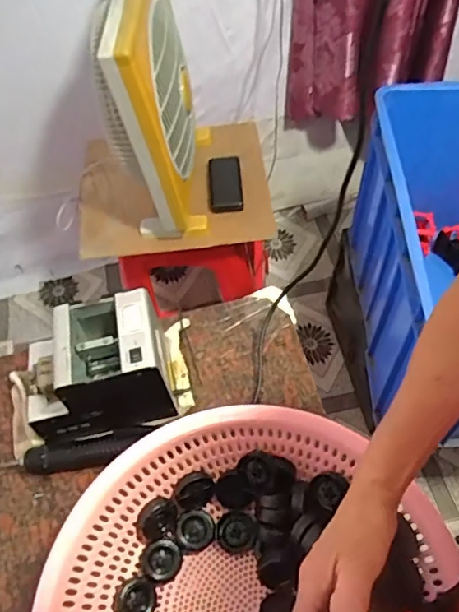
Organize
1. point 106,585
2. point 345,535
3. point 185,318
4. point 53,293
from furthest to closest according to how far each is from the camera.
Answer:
point 53,293 → point 185,318 → point 106,585 → point 345,535

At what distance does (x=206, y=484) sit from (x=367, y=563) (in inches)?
11.41

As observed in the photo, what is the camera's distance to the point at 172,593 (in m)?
0.592

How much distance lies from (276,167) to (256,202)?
515mm

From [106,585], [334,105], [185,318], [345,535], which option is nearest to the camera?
[345,535]

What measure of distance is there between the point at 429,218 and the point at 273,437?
0.874 metres

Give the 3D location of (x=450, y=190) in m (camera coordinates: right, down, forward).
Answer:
(0.522, -0.271, 1.218)

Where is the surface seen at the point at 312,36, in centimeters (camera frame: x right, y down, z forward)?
(21.8, -69.5, 136.4)

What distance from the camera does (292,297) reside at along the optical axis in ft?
5.555

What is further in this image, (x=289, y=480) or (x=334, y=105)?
(x=334, y=105)

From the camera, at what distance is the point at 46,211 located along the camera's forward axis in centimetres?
161.8

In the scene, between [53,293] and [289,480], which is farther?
[53,293]

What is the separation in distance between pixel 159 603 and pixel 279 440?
232mm

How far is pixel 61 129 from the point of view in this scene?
143.7cm

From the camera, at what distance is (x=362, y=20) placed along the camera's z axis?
1268mm

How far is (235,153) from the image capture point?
129.8cm

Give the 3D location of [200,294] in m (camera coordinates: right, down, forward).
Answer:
(-0.094, -0.037, 1.723)

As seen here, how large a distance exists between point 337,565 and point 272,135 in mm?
1440

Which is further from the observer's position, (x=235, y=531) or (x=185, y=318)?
(x=185, y=318)

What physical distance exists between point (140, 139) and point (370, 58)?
2.454 feet

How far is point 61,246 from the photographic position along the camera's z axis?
1.642 meters

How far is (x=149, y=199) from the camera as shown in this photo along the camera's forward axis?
1.245m

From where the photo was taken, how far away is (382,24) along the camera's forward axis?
4.361 feet
